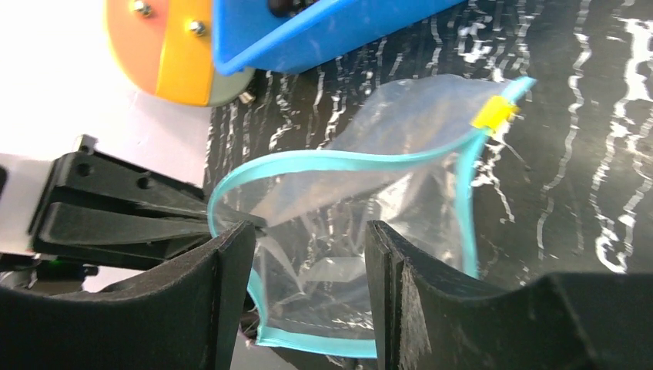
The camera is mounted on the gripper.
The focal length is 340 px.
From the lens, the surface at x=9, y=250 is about 185 millimetres away.
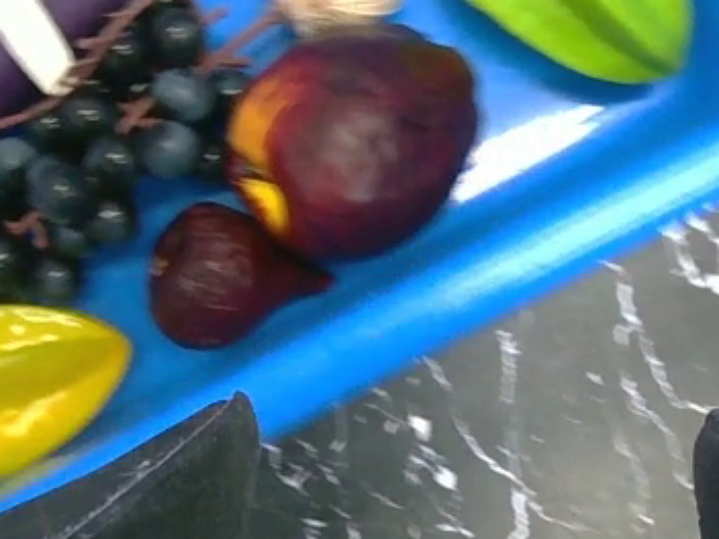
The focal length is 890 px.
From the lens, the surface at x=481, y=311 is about 211 millimetres away.
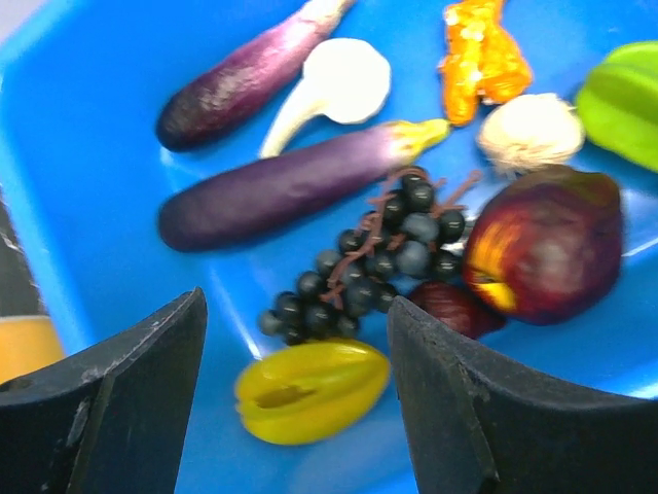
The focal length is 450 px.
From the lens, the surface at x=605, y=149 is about 267 millimetres away.
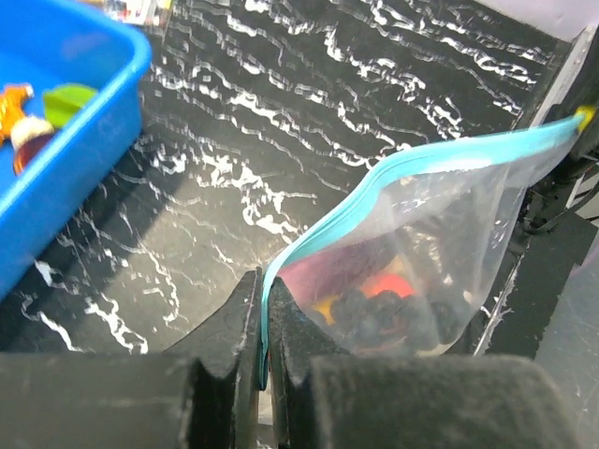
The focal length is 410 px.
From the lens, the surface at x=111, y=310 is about 406 millimetres away.
